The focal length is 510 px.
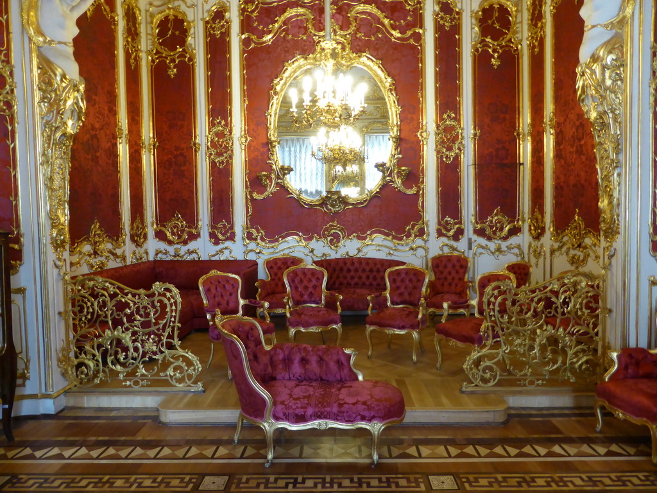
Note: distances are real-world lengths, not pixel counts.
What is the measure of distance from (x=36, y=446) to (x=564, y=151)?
6.01m

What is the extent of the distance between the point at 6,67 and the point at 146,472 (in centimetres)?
328

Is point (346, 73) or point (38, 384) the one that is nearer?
point (38, 384)

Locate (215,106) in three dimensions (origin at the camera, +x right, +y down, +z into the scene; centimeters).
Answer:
(-165, -205, 748)

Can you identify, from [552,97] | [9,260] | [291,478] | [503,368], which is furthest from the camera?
[552,97]

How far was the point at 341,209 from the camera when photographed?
7.48 meters

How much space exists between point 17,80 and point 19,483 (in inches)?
118

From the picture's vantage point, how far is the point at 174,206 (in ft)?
24.8

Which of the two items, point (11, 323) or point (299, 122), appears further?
point (299, 122)

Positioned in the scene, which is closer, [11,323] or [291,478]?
[291,478]

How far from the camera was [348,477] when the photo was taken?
10.3 feet

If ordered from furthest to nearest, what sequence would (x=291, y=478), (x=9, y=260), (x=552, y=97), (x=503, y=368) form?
(x=552, y=97) > (x=503, y=368) > (x=9, y=260) > (x=291, y=478)

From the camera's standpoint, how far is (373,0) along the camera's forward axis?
289 inches

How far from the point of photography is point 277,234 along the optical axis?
7543mm

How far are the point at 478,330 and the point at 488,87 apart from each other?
4.12 metres

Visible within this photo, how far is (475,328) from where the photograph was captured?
4.71m

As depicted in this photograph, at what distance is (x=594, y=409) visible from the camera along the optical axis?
3904 mm

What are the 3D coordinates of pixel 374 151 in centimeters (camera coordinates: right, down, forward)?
(66, -138, 740)

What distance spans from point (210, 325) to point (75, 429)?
161 centimetres

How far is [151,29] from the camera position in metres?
7.46

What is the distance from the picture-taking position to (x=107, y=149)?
6363mm

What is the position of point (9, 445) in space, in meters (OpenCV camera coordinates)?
(-2.29, 1.42, 3.66)

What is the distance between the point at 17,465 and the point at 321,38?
20.6ft
